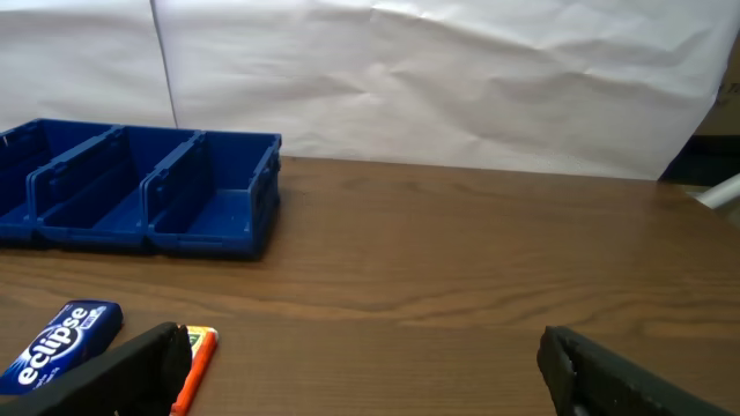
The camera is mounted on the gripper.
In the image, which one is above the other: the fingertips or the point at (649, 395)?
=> the fingertips
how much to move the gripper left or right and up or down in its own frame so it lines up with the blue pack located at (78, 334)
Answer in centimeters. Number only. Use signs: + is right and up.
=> [-20.3, -12.4]
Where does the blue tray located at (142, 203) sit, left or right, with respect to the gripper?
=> left
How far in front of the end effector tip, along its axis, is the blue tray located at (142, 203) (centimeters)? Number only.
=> 22.6
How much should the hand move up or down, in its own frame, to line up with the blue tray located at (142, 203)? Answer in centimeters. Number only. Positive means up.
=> -8.1
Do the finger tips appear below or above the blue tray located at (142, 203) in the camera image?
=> below
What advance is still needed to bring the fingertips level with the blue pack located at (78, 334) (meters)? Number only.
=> 0.111
